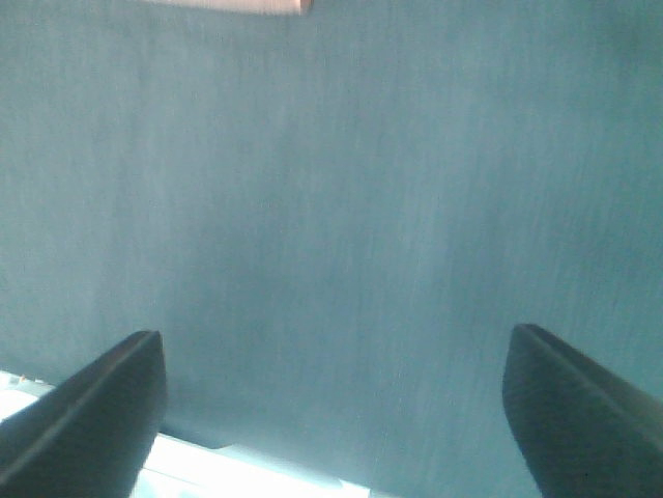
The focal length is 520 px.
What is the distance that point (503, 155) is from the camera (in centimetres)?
32.7

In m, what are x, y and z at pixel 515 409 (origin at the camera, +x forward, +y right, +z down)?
(0.115, 0.040, 0.039)

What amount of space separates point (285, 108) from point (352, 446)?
0.744 feet

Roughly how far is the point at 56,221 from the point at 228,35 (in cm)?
17.9

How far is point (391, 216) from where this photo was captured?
33.8cm

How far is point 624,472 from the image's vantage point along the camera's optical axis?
0.254ft

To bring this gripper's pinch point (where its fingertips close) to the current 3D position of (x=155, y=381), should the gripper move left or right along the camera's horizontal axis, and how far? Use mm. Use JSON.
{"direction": "left", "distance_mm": 38}

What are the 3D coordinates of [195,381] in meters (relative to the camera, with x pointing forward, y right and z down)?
(0.356, -0.093, 0.102)

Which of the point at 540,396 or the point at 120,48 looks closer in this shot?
the point at 540,396

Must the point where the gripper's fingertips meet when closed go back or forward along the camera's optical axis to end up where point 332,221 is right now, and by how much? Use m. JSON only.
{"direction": "forward", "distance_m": 0.224}

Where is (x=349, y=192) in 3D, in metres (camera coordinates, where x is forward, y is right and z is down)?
(0.343, 0.012, -0.026)

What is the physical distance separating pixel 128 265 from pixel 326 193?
0.488ft

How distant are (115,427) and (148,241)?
0.933 ft

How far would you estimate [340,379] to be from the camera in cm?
34.2

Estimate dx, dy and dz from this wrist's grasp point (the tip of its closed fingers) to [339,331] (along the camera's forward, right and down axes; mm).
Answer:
(222, 5, 35)

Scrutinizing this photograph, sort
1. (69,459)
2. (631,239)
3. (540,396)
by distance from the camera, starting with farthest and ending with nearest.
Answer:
(631,239)
(540,396)
(69,459)

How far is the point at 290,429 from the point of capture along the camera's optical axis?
344 millimetres

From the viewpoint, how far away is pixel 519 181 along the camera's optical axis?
0.326 metres

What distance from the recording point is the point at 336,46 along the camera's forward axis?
0.344 m

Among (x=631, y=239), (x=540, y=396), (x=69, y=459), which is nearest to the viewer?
(x=69, y=459)

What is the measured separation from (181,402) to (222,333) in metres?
0.055

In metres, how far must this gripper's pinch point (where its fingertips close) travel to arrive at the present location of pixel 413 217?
0.226

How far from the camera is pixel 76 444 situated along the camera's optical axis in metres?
0.081

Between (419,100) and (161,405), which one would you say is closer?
(161,405)

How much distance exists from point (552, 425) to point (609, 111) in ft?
0.903

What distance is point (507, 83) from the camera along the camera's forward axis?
32.7 centimetres

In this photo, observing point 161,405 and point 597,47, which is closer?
point 161,405
